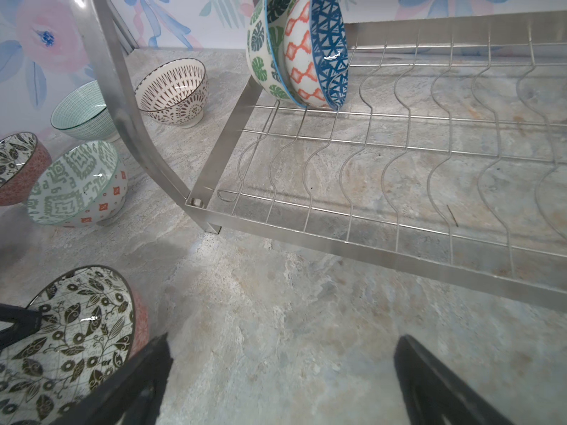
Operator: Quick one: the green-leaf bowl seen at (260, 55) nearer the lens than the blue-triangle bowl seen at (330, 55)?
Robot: Yes.
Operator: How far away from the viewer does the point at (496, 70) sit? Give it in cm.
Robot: It's about 31.3 centimeters away.
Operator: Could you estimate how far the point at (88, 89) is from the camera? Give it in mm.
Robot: Depth: 407 millimeters.
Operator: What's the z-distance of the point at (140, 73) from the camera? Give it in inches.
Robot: It's 20.0 inches away.
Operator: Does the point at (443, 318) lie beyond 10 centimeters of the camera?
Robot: Yes.
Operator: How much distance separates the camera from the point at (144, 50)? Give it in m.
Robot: 0.554 meters.
